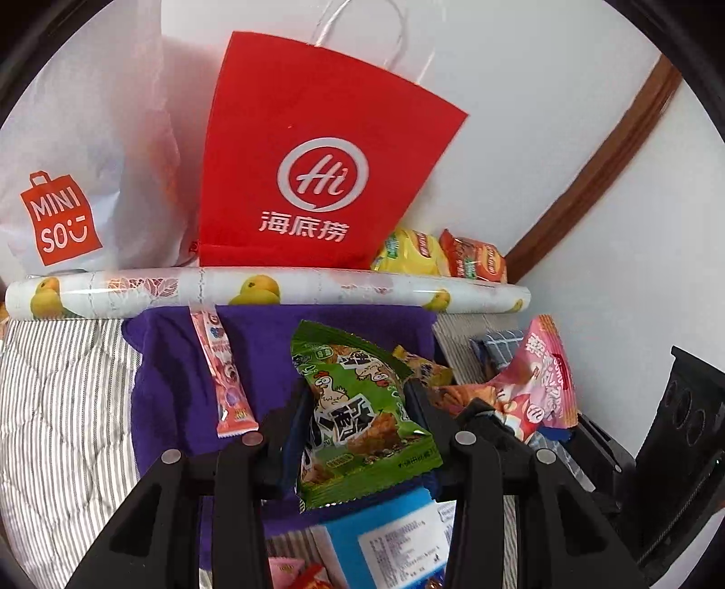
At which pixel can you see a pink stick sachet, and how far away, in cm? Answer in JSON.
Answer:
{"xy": [222, 376], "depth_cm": 21.2}

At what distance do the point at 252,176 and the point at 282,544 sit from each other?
327 millimetres

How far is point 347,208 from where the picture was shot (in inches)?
10.86

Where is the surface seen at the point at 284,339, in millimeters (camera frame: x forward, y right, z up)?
(291, -78, -26)

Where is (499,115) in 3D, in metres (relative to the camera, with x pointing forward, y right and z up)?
(0.308, 0.220, 0.310)

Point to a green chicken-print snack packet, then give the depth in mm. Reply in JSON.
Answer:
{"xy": [357, 407], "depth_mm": 91}

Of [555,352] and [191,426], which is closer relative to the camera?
[555,352]

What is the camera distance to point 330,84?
15.9 cm

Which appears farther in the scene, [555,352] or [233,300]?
[233,300]

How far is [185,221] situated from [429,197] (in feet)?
1.249

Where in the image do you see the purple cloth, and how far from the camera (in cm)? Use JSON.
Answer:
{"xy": [189, 361], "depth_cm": 22.7}

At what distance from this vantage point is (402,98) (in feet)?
0.597

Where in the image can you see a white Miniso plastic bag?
[67, 158]

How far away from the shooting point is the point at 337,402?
9.5 centimetres

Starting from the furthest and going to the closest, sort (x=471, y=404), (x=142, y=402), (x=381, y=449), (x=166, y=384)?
(x=166, y=384), (x=142, y=402), (x=471, y=404), (x=381, y=449)

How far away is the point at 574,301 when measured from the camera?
517 millimetres

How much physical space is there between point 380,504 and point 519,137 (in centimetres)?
55.1

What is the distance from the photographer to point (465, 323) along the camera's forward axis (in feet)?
1.506

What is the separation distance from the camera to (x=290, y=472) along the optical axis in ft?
0.230

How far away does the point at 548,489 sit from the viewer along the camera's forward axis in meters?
0.049

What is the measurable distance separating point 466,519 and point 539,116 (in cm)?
54.8
